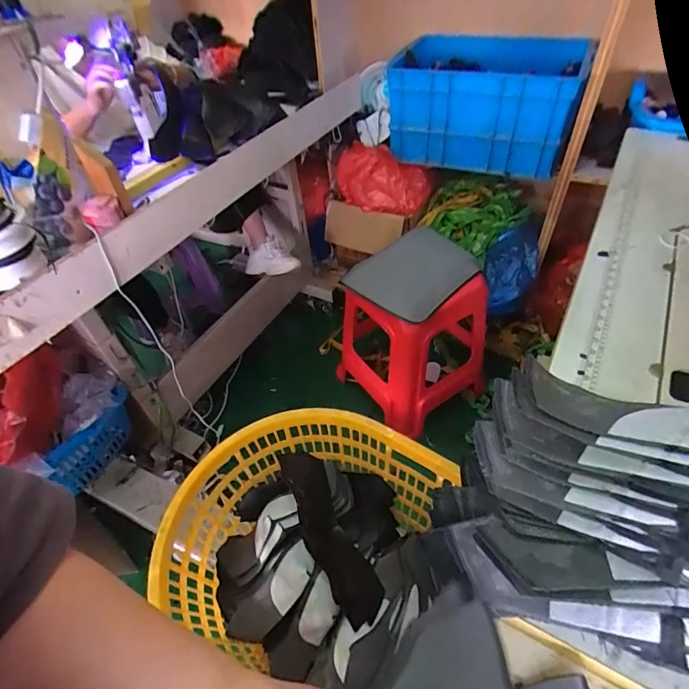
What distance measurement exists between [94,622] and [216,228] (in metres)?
2.600

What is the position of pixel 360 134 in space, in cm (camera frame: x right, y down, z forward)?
(5.5, -71.9, 142.7)

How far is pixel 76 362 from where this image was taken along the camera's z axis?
44.93 inches

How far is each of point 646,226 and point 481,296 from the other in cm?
44.2

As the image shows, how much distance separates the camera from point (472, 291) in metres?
1.125

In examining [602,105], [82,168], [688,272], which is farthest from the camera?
[602,105]

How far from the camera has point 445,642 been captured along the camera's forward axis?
12.43 inches

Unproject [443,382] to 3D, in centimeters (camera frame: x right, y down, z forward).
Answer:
(30.6, 11.9, 129.6)

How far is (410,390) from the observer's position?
127.2cm

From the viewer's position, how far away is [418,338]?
3.783 feet

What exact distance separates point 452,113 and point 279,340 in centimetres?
107.4

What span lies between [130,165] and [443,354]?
128.7cm

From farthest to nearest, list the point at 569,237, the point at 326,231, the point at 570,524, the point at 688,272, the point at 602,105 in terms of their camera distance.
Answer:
the point at 326,231, the point at 569,237, the point at 602,105, the point at 688,272, the point at 570,524

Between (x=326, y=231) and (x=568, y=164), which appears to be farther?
(x=326, y=231)

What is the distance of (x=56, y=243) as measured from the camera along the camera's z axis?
2.828 ft

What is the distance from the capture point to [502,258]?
139.6cm

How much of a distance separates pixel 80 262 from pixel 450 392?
1.016 meters

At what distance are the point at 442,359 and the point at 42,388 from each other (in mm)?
1295

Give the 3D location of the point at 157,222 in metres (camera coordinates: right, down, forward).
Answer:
(-0.398, -0.258, 0.887)

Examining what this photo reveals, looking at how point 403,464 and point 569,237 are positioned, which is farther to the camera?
point 569,237

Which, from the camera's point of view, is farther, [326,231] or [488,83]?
[326,231]

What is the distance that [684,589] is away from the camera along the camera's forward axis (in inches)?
11.81

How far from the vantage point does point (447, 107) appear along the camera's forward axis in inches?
44.70
